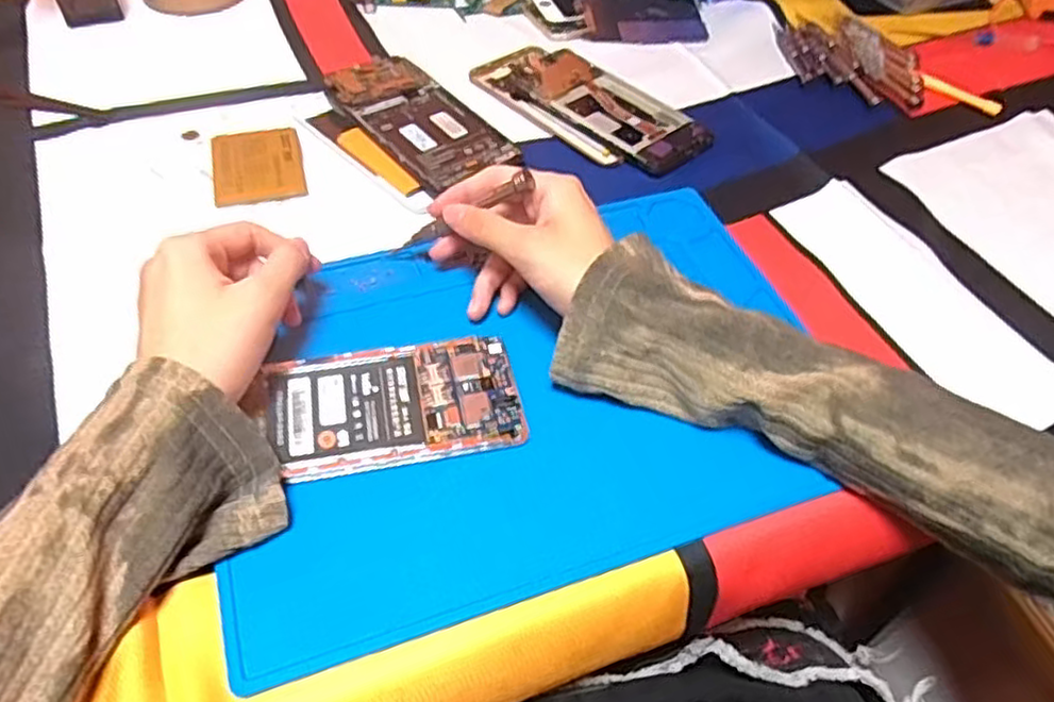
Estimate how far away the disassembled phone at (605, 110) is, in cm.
54.2
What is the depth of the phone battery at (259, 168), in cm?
47.3
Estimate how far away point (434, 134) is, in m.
0.505
